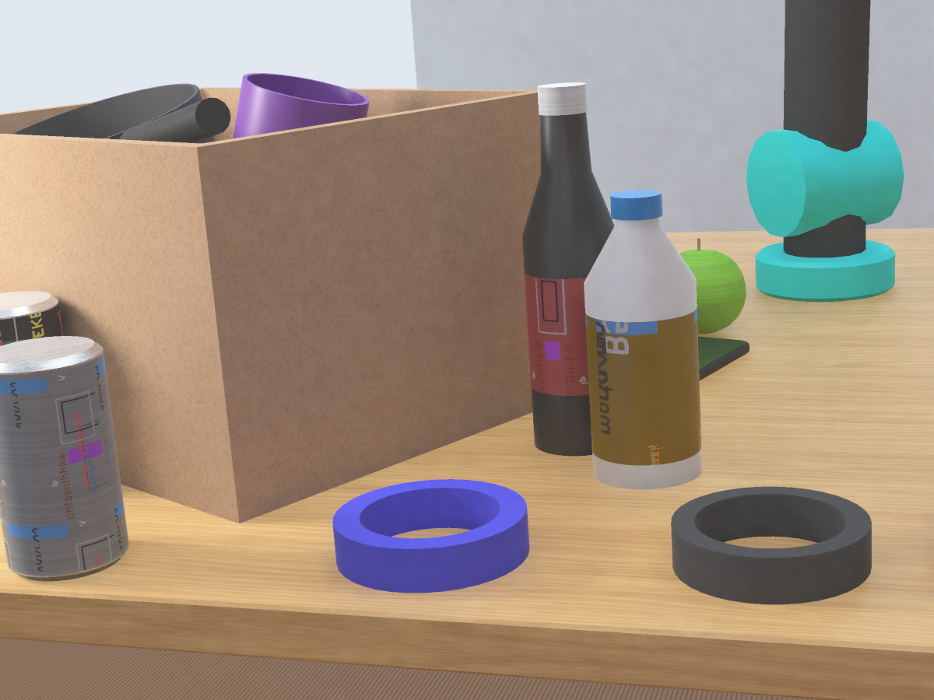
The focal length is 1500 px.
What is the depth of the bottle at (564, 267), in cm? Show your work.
Real size: about 23.5 cm
Endpoints: (546, 452), (583, 82)
Apparent size = sqrt((583 - 546)^2 + (452 - 82)^2) = 372 px
Distance = focal length * real size / apparent size = 1500 * 23.5 / 372 = 94.8 cm
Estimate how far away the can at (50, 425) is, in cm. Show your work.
Real size: about 13.2 cm
Endpoints: (39, 338), (71, 579)
Apparent size = sqrt((71 - 39)^2 + (579 - 338)^2) = 243 px
Distance = focal length * real size / apparent size = 1500 * 13.2 / 243 = 81.5 cm
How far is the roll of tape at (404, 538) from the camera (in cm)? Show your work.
Real size: about 10.1 cm
Endpoints: (335, 544), (528, 528)
Apparent size = sqrt((528 - 335)^2 + (544 - 528)^2) = 194 px
Distance = focal length * real size / apparent size = 1500 * 10.1 / 194 = 78.1 cm
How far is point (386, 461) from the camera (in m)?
0.956
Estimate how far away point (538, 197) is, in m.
0.932
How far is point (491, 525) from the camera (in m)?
0.779
